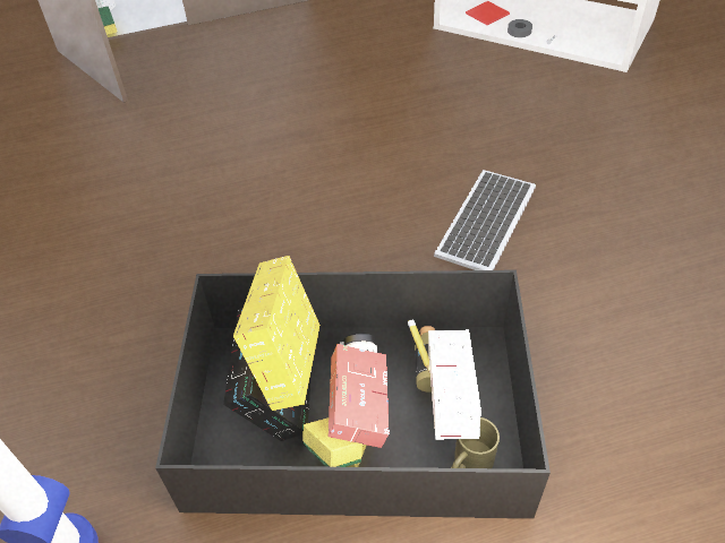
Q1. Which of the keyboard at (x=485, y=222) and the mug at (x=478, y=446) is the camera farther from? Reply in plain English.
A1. Of the two, the keyboard at (x=485, y=222) and the mug at (x=478, y=446), the farther is the keyboard.

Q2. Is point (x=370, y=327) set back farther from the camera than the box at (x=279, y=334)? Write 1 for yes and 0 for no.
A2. 1

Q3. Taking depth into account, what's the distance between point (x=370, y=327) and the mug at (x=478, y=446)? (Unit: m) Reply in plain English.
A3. Straight-line distance, point (x=370, y=327) to the mug at (x=478, y=446): 0.33 m.

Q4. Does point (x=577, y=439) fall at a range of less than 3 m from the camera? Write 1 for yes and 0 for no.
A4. 1

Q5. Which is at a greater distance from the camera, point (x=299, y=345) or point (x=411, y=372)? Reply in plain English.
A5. Depth comparison of point (x=299, y=345) and point (x=411, y=372): the farther is point (x=411, y=372).

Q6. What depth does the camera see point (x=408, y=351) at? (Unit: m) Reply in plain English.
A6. The depth of point (x=408, y=351) is 1.45 m.

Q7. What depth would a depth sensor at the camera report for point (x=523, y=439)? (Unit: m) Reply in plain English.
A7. In this image, the depth of point (x=523, y=439) is roughly 1.28 m.

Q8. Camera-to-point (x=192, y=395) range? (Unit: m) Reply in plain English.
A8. From the lens, point (x=192, y=395) is about 1.32 m away.

